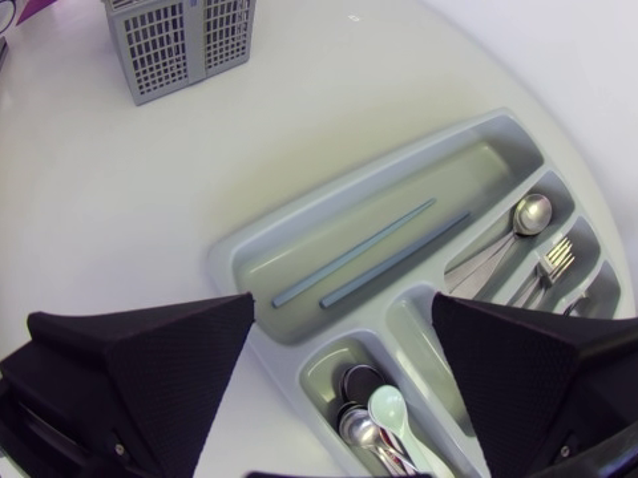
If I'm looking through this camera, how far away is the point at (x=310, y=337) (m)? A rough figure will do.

approx. 0.18m

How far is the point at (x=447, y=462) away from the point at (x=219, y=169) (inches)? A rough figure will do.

approx. 12in

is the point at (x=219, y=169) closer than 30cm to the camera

yes

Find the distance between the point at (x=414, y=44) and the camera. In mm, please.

approx. 399mm

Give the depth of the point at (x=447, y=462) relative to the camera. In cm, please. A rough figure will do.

approx. 17cm

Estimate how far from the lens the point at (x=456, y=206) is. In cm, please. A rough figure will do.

approx. 28cm

